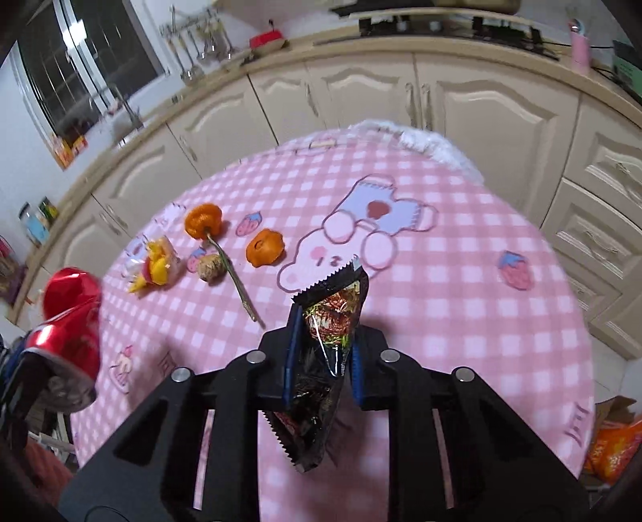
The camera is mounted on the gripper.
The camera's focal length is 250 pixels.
1. Distance between the black snack wrapper at (327,349) and the spot at pixel (139,174) please
In cm, please. Digits only.
108.5
2. Report the depth value at the thin stick. In cm, please. Digits only.
19.2
